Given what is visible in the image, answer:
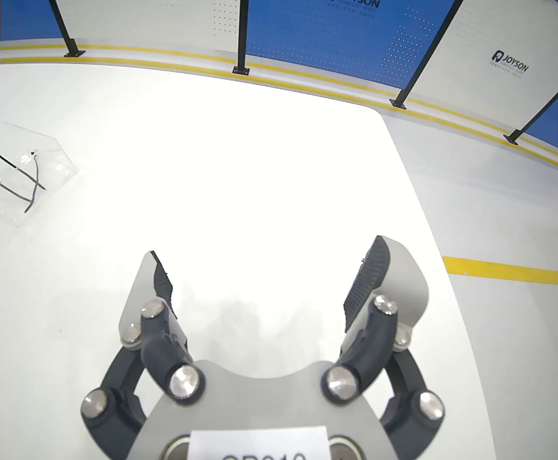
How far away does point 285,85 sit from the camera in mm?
1742

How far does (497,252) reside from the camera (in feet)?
3.714

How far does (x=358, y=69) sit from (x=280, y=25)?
0.762 metres

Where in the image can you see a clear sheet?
(52, 151)

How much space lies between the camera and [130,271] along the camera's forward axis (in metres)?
0.192

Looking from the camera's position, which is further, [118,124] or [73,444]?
[118,124]

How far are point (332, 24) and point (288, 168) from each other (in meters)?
1.864

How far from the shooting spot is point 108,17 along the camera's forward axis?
1200 millimetres

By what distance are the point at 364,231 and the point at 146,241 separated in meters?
0.240

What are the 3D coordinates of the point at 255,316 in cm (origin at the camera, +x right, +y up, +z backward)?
(-1.6, -7.9, -18.5)

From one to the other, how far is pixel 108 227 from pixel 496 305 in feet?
5.061

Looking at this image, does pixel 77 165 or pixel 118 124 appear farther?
pixel 118 124

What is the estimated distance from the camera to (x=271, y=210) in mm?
252

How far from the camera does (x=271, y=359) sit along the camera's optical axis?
0.169 metres

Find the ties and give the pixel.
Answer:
(34, 181)

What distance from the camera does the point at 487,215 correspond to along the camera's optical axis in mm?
1297

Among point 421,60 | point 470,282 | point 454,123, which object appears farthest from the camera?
point 454,123

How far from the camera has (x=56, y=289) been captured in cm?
17.3

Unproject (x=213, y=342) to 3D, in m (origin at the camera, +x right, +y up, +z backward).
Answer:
(-0.048, -0.093, -0.170)
